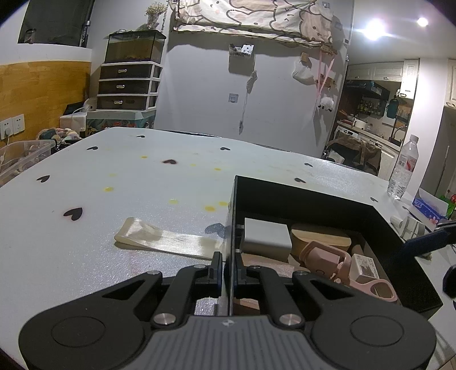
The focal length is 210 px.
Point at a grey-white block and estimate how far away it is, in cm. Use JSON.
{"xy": [268, 239], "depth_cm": 21.3}
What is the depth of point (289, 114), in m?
1.22
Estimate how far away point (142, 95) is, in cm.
96.8
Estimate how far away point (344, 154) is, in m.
1.24
